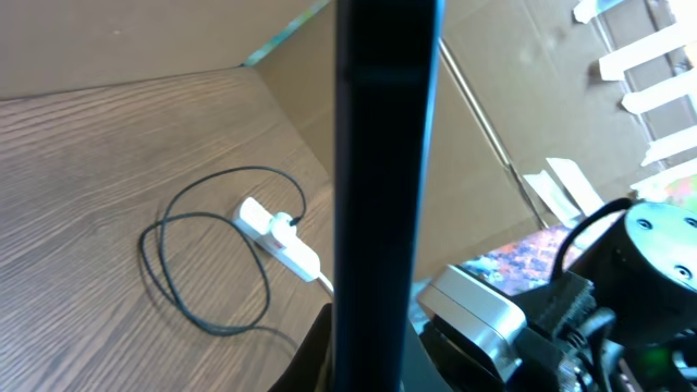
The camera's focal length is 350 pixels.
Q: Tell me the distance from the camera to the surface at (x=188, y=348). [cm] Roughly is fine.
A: Approximately 43 centimetres.
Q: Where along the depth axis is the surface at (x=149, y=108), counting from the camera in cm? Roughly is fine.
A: Approximately 57 centimetres.
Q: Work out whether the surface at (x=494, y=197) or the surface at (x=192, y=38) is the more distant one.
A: The surface at (x=494, y=197).
